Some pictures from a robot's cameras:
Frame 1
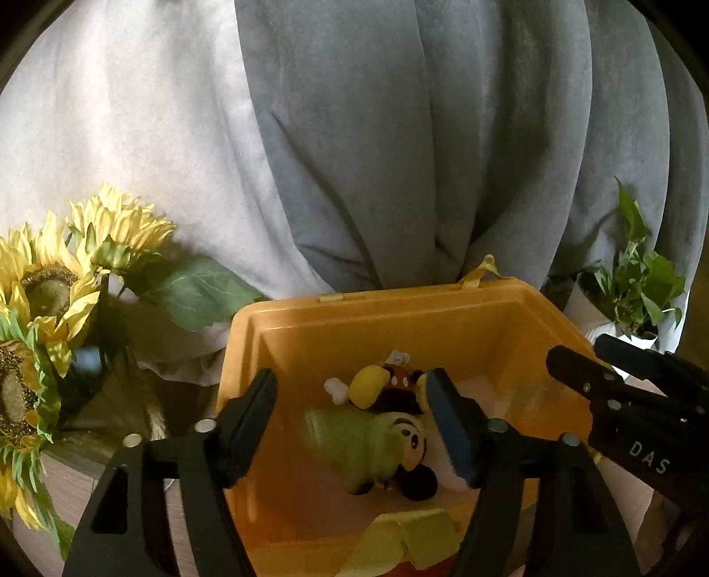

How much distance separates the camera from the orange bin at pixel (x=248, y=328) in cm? 19.1
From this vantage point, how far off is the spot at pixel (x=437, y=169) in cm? 21.1
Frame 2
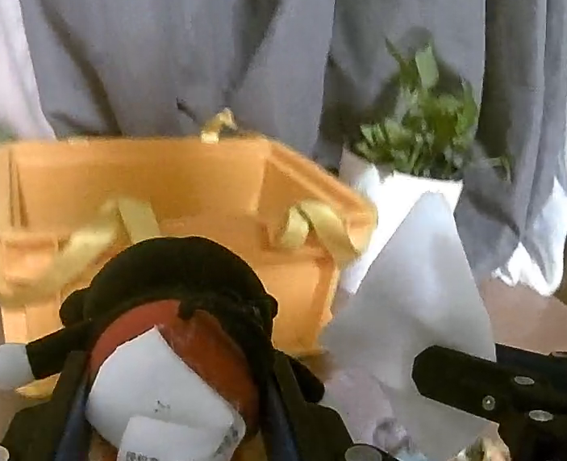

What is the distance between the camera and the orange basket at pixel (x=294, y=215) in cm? 34.5
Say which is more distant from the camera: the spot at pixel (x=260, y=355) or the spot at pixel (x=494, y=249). spot at pixel (x=494, y=249)
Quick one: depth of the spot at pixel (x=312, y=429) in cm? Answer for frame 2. 8.9
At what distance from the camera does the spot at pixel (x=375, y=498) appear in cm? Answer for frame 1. 19.7
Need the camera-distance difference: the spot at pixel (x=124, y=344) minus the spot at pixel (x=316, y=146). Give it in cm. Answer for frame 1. -6.4
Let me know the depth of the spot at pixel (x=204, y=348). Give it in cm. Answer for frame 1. 28.5
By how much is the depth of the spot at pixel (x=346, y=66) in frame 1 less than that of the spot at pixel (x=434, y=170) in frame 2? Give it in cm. 40.0
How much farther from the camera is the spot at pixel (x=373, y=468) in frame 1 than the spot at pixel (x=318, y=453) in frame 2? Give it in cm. 10.3
